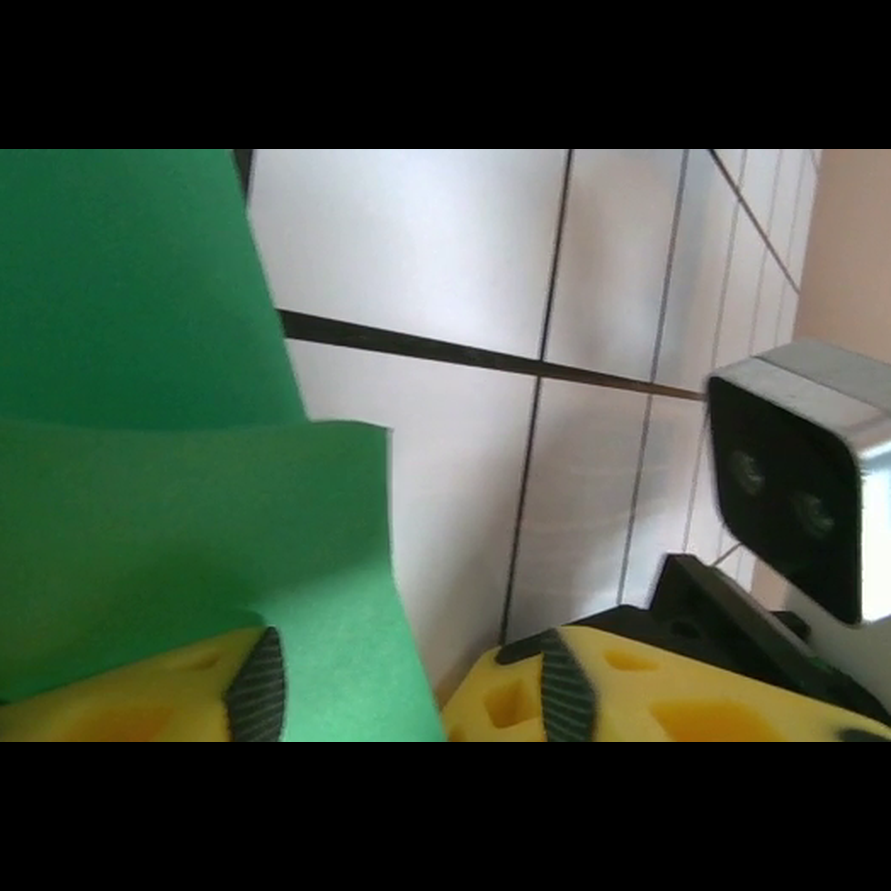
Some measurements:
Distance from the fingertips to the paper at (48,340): 6.1 centimetres.
